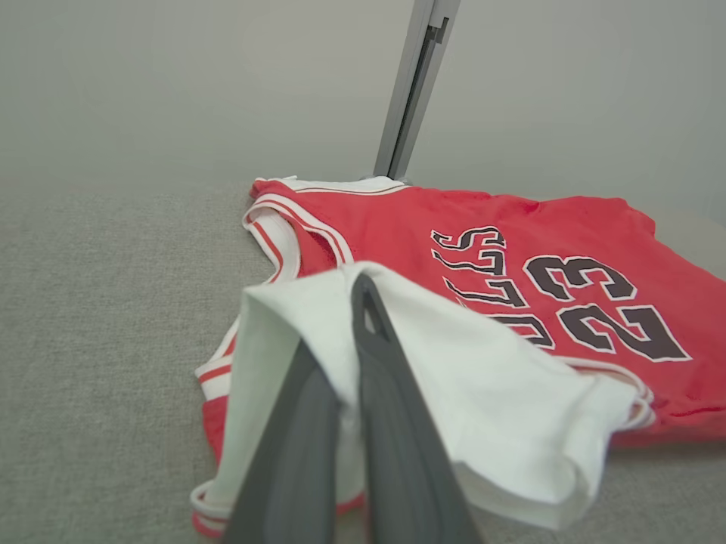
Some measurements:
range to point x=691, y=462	18.6 cm
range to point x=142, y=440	14.4 cm
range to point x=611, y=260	30.6 cm
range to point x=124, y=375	16.3 cm
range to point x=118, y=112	50.7 cm
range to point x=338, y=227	27.2 cm
